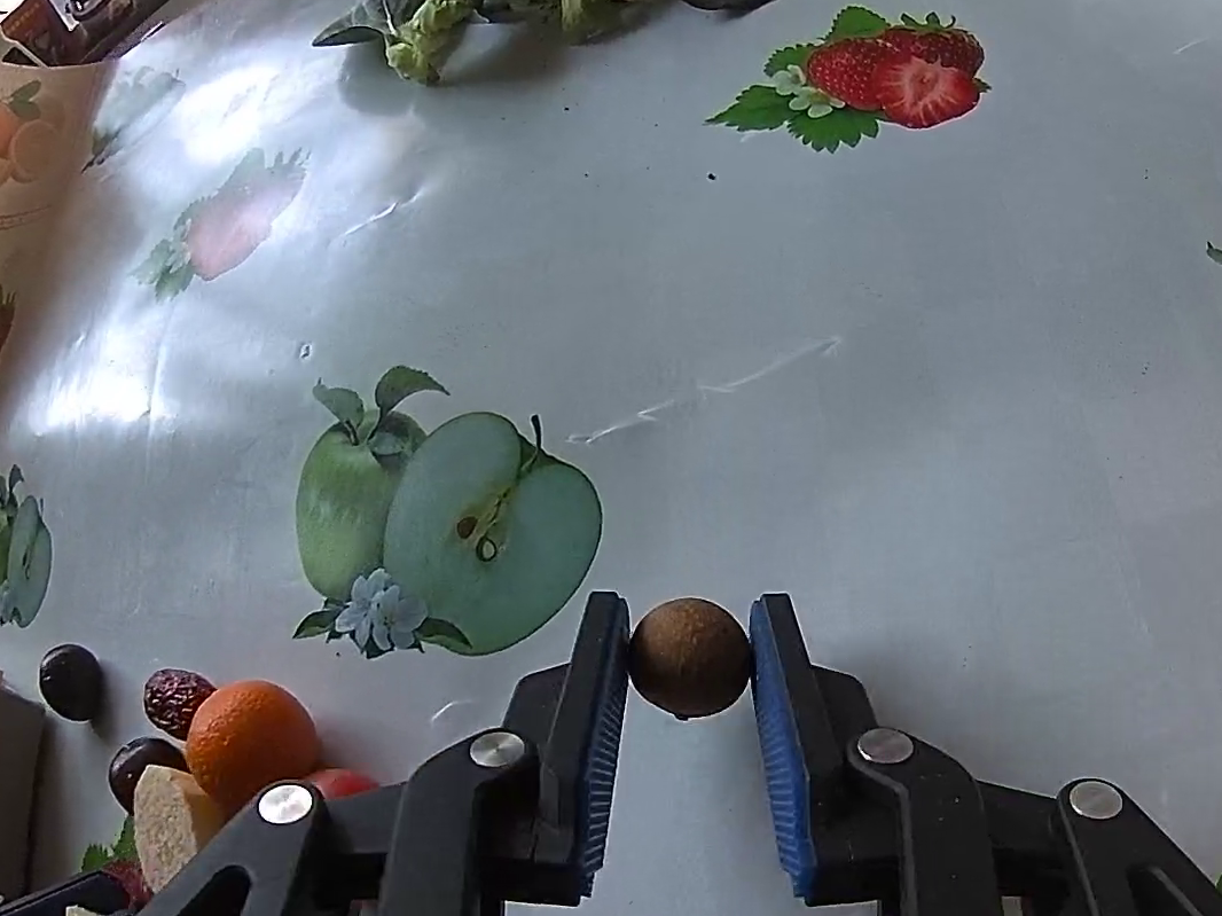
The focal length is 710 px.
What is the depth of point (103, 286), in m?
0.249
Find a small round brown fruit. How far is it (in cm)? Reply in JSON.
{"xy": [687, 659], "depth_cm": 11.1}
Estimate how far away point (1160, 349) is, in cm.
13.8
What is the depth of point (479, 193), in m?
0.215
